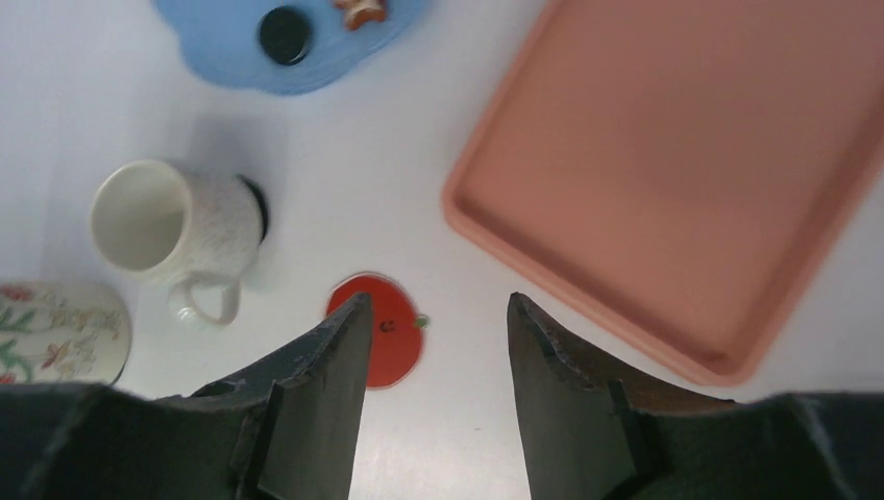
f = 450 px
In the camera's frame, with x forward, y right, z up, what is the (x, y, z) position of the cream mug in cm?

(29.4, -15.7, 1.4)

